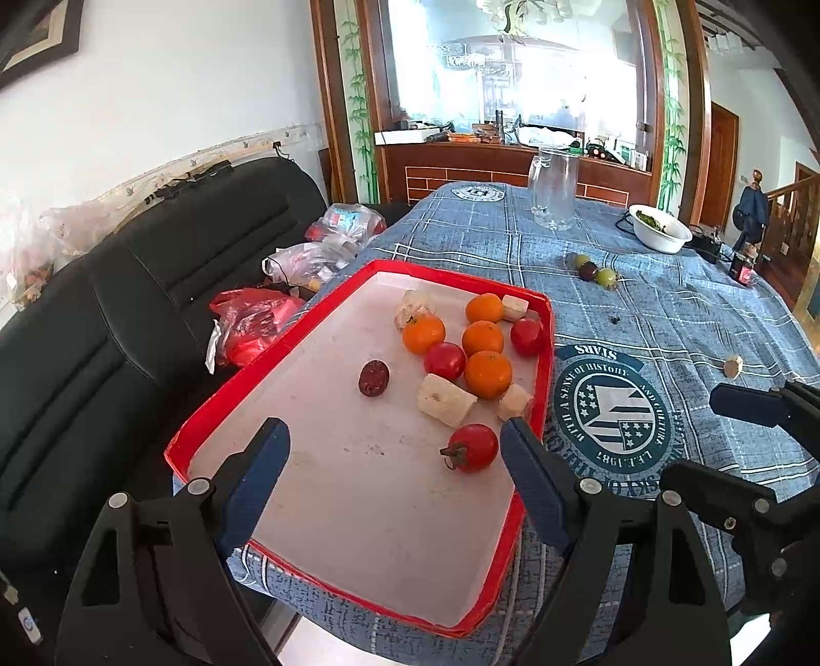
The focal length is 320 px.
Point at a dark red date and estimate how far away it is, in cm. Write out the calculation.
Position in the image: (374, 378)
Endpoints: (368, 397), (380, 360)
Span in the image = sqrt((380 - 368)**2 + (397 - 360)**2) = 39 px
Physical span ~ 2.9 cm
Distance = focal length * physical span / span in the image = 320 * 2.9 / 39 = 23.8 cm
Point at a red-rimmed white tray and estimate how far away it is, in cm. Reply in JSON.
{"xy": [328, 328], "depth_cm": 29.0}
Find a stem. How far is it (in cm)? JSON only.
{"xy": [456, 452], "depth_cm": 16.5}
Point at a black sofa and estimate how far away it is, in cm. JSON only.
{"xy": [128, 287], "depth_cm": 58.6}
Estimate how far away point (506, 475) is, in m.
0.173
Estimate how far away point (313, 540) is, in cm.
14.5
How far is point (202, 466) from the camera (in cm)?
16.9
